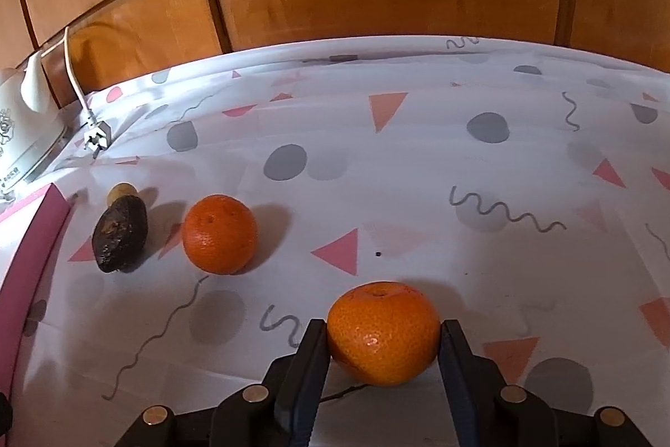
### How far away from the viewer does the small tan round fruit seen at (122, 188) sit?
[a] 9.7 cm
[b] 18.8 cm
[b] 18.8 cm

### From the camera, how far is the orange seen at (382, 326)?
[a] 10.5 cm
[b] 32.9 cm
[c] 18.6 cm
[a] 10.5 cm

### Planning a pinch grasp: is the orange seen at (382, 326) narrower than the 5 cm finger gap?
[a] No
[b] Yes
[b] Yes

